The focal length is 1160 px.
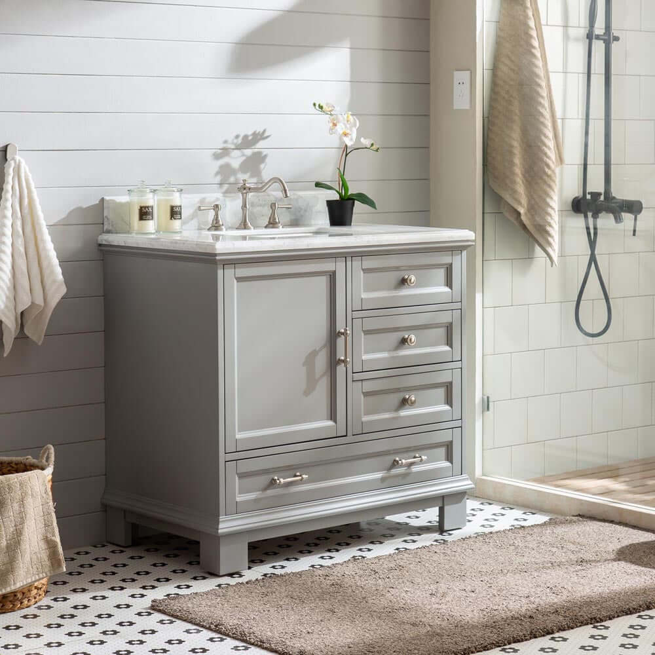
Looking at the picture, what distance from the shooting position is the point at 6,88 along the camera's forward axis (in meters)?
3.18

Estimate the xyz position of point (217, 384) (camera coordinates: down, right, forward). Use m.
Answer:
(0.15, -0.29, 3.01)

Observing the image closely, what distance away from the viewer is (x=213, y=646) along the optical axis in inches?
101

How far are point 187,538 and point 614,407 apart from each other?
4.43ft

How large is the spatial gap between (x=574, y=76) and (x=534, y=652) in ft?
6.04

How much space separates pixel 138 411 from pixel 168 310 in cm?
33

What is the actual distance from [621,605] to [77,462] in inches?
62.5

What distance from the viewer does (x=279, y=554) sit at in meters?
3.30

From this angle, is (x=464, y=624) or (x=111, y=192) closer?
(x=464, y=624)

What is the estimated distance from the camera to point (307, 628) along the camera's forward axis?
2656 mm

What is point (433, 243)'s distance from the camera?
11.1ft

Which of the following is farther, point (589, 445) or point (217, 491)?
point (589, 445)

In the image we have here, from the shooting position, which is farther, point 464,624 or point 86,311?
point 86,311

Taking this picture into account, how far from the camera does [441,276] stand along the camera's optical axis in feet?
11.2

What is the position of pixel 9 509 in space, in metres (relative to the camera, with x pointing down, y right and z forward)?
(0.44, -0.76, 2.78)

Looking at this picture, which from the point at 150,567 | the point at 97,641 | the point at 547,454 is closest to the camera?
the point at 97,641

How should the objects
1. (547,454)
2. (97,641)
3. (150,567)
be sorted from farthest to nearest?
(547,454) > (150,567) > (97,641)

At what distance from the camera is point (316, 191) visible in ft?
12.5

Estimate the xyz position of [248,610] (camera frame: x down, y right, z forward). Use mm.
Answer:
(676, -188, 2775)

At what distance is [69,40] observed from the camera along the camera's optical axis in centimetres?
328

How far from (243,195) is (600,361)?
3.97 feet

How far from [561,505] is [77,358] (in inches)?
62.2

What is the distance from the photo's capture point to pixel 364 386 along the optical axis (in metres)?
3.29
